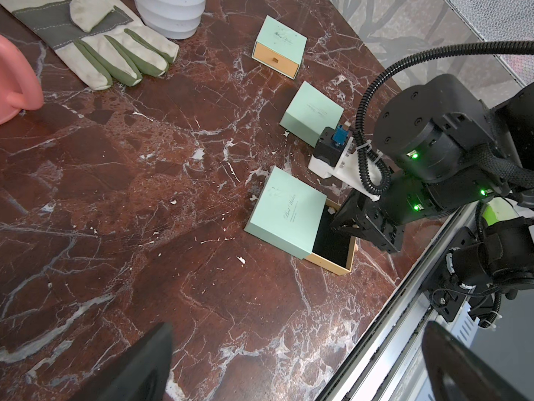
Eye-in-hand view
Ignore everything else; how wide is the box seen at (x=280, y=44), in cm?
9.3

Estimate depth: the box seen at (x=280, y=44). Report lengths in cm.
49.0

